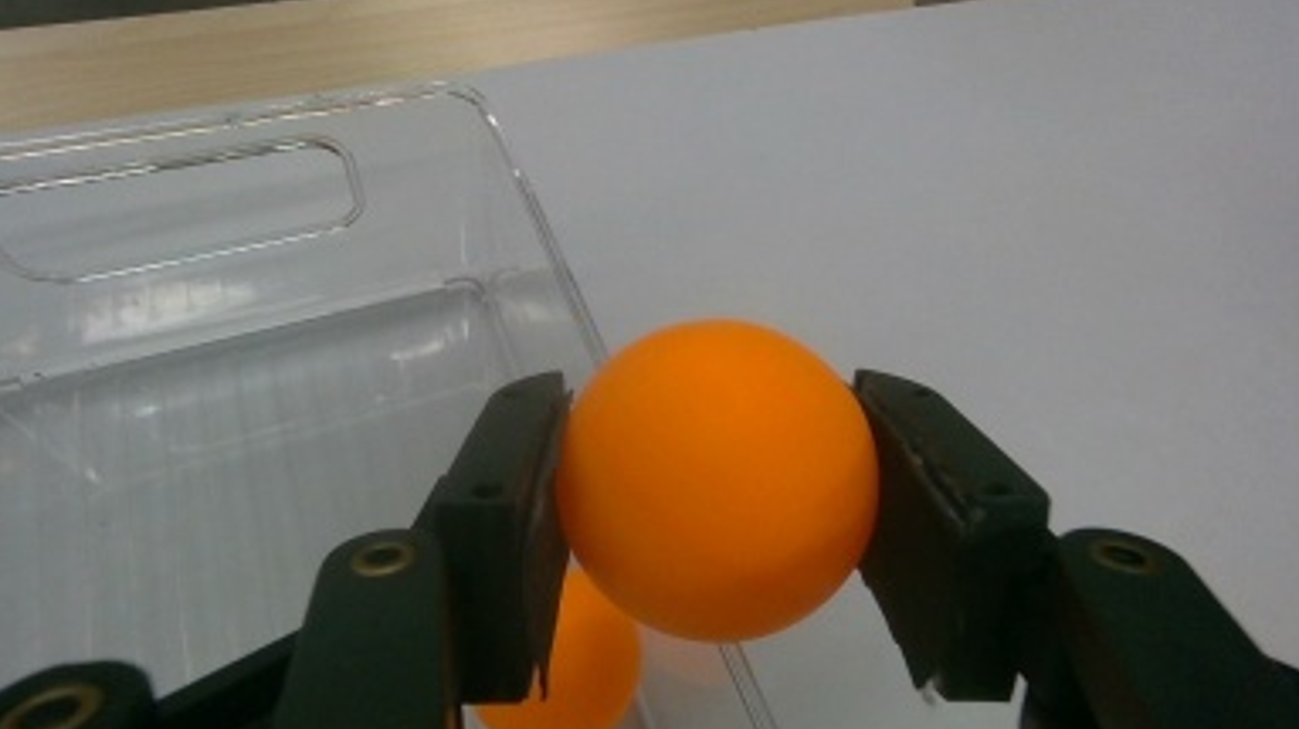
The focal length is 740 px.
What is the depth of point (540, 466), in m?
0.083
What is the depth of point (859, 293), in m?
0.274
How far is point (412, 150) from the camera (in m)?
0.281
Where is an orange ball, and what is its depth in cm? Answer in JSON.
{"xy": [720, 452], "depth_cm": 6.8}
